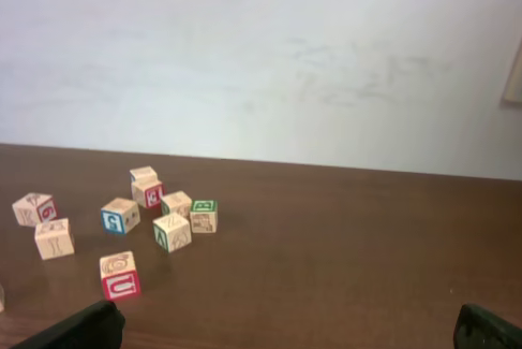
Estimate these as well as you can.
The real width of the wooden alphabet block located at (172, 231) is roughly 4.3 cm.
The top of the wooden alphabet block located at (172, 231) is 3.0 cm above the tabletop.
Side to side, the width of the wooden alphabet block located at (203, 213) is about 3.2 cm.
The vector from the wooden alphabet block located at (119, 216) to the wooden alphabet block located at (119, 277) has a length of 11.2 cm.
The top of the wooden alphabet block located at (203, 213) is 3.0 cm above the tabletop.
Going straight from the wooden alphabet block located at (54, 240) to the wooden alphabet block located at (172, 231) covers 12.2 cm.
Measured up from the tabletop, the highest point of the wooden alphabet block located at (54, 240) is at 3.1 cm.
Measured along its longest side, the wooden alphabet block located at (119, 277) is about 4.2 cm.
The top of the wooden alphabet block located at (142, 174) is 3.1 cm above the tabletop.
